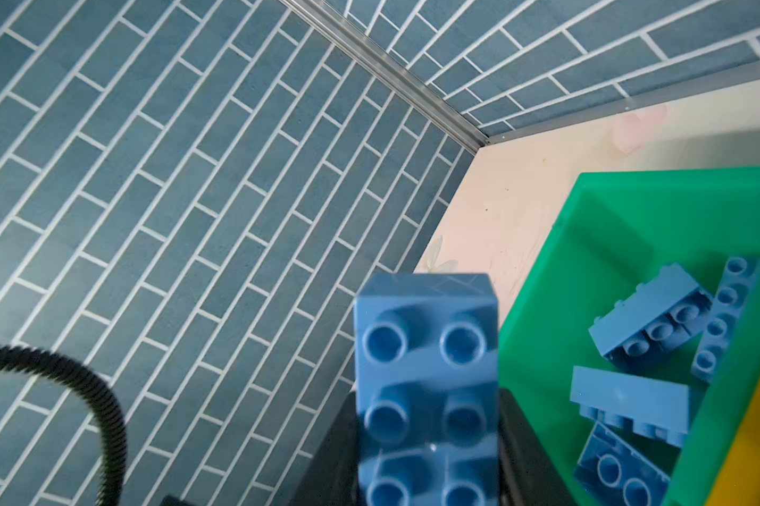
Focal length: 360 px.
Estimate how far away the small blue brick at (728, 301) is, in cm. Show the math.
Actual span ~ 6.3 cm
Opposite edges: (695, 376), (748, 258)
Span in pixels = sqrt((748 - 695)**2 + (376 - 258)**2) = 129 px
Distance from the camera = focal length * actual span / span in pixels = 360 * 6.3 / 129 = 17.6 cm
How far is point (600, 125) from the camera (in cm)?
38.4
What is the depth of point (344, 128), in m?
0.615
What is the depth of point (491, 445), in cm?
7.6
